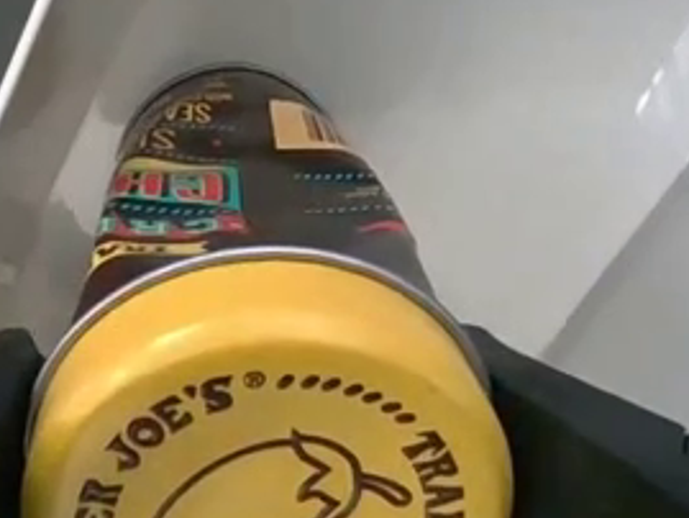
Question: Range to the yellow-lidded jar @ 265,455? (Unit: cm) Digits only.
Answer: 7.7

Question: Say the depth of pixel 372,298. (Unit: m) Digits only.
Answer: 0.080

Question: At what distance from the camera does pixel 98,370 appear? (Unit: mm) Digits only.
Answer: 73

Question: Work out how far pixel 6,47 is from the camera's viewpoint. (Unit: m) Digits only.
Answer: 0.189

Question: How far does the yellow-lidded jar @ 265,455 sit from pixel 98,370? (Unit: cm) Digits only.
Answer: 1.7

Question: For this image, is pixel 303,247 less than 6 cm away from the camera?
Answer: nope

